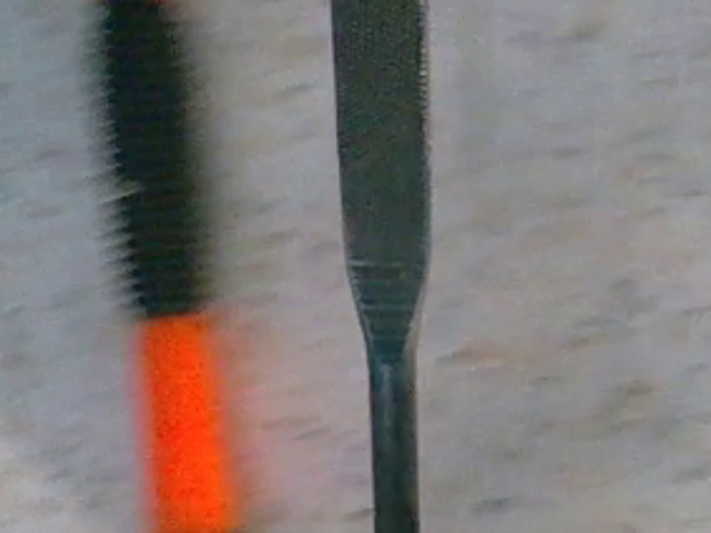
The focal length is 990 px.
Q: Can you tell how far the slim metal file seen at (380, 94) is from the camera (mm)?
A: 80
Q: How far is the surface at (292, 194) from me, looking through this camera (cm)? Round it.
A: 14
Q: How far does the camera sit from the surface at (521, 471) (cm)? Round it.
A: 14
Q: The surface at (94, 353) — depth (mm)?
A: 148
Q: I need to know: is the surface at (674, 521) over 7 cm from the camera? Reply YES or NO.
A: YES
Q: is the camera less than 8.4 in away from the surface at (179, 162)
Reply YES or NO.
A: YES
